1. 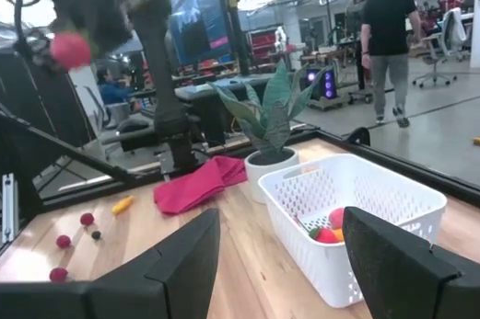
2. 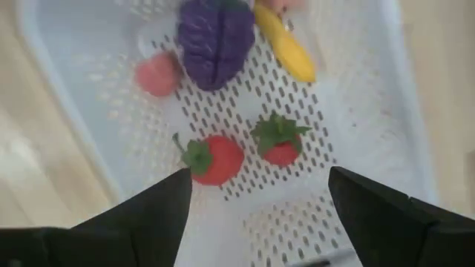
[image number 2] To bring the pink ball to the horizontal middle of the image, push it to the right.
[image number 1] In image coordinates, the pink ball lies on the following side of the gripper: left.
